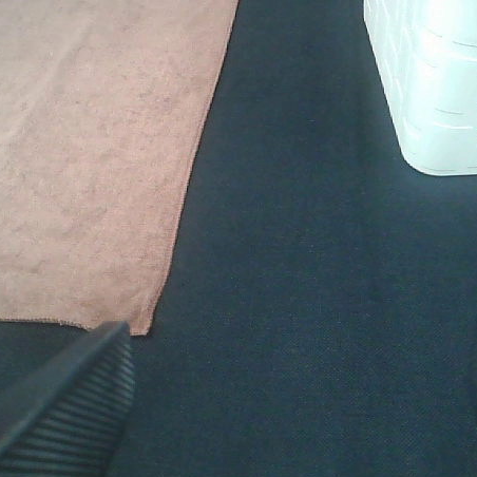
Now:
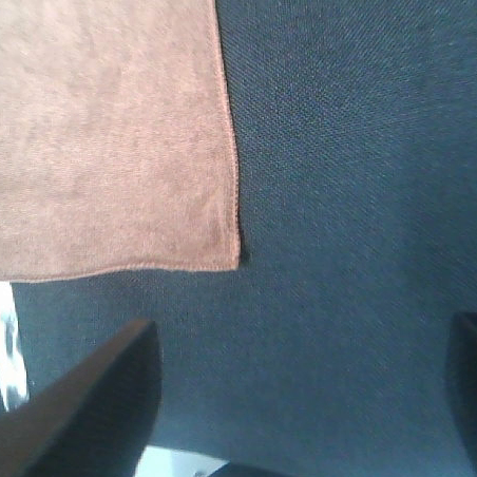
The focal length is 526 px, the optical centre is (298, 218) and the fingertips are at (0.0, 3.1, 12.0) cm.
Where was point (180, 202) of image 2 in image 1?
[117, 290]
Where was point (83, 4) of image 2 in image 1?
[97, 173]
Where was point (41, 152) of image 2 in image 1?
[21, 240]
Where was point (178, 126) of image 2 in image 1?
[135, 247]
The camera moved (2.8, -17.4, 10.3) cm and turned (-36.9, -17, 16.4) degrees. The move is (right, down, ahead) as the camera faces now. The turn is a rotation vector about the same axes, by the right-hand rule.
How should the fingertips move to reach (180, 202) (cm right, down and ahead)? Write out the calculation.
In image 1: (117, 290)
Lens distortion: small
Without the rotation = (117, 290) rotated by (36.9, 17, -16.4) degrees = (250, -35)
Parallax in y = -35 - 202 = -237 px
Pixels from centre = -35 - 218 = -253 px
Depth = (focal length * move down - pixels from centre * move ahead) / parallax = (526 * (-17.4) - (-253) * 10.3) / (-237) = (-9152.4 - (-2605.9)) / (-237) = -6546.5 / (-237) = 27.6 cm
Right of the camera = (x - centre x) * depth / focal length = (180 - 298) * 27.6 / 526 = -6.2 cm
Down from the camera = (y - centre y) * depth / focal length = (202 - 218) * 27.6 / 526 = -0.8 cm
From the fingertips = (right, down, depth) - fingertips = (-6.2, -0.8, 27.6) - (0.0, 3.1, 12.0) = (-6.2, -3.9, 15.6) cm
Between the fingers? no
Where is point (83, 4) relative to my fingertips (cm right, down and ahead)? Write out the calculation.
In image 1: (97, 173)
Lens distortion: small
Without the rotation = (97, 173) rotated by (36.9, 17, -16.4) degrees = (174, -168)
Parallax in y = -168 - 4 = -172 px
Pixels from centre = -168 - 218 = -386 px
Depth = (focal length * move down - pixels from centre * move ahead) / parallax = (526 * (-17.4) - (-386) * 10.3) / (-172) = (-9152.4 - (-3975.8)) / (-172) = -5176.6 / (-172) = 30.1 cm
Right of the camera ≈ -12.1 cm
Down from the camera ≈ -12.1 cm
From the fingertips = (right, down, depth) - fingertips = (-12.1, -12.1, 30.1) - (0.0, 3.1, 12.0) = (-12.1, -15.2, 18.1) cm
Between the fingers? no
